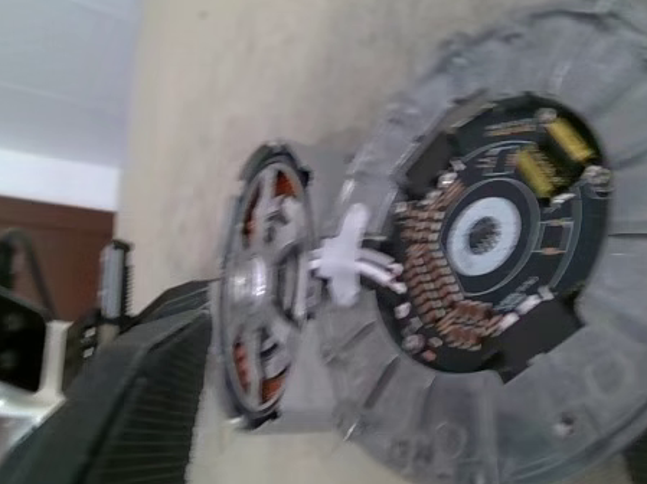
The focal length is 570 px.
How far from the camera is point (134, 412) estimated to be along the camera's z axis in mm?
69

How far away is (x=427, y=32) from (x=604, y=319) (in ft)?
0.356

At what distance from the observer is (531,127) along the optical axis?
0.333 ft

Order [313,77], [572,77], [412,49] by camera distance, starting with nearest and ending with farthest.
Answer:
[572,77] < [412,49] < [313,77]

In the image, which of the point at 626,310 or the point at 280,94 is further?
the point at 280,94

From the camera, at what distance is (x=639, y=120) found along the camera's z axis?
0.274 ft

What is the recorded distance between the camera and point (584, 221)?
3.51 inches

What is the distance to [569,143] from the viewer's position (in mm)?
93

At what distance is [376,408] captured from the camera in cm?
11.4

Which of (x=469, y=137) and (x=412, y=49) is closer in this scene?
(x=469, y=137)

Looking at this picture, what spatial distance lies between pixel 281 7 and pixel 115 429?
237 millimetres

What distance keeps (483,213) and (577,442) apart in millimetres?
48

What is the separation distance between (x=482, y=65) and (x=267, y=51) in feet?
0.593

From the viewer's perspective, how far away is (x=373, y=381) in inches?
4.64

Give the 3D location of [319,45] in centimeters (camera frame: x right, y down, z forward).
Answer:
(-0.1, -7.6, 22.4)

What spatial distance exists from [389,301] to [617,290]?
0.052 meters

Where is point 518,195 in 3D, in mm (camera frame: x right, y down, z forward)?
(36, -8, 102)

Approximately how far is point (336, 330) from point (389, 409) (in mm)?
29

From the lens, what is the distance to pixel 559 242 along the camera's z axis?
0.092 m

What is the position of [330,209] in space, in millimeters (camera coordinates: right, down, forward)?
(2, -8, 146)

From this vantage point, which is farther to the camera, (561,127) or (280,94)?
(280,94)

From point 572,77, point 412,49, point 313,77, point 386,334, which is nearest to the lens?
point 572,77

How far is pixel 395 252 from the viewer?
12.5 centimetres
